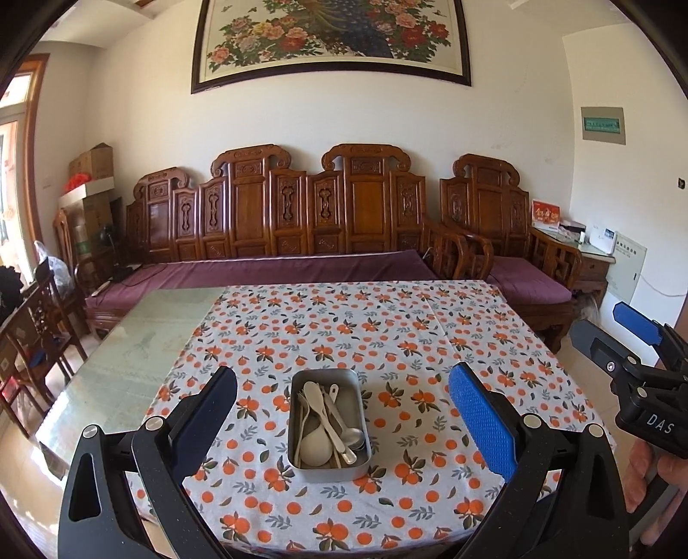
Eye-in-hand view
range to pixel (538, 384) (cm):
46.7
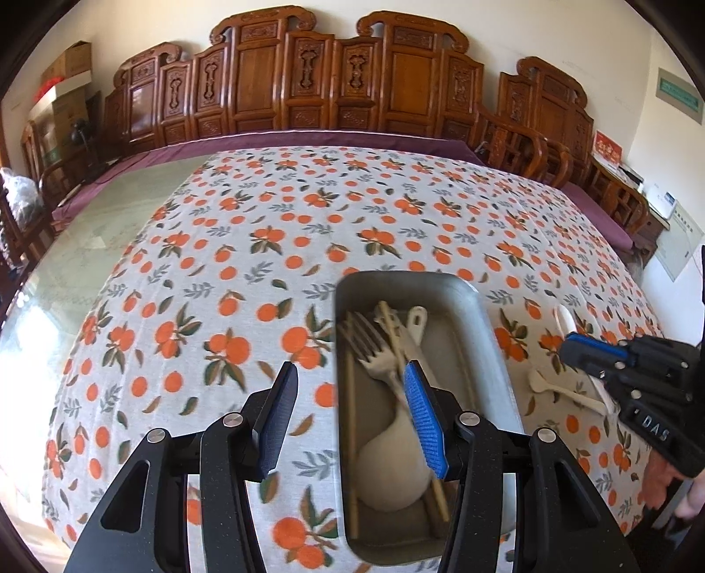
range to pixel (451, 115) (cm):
98.4
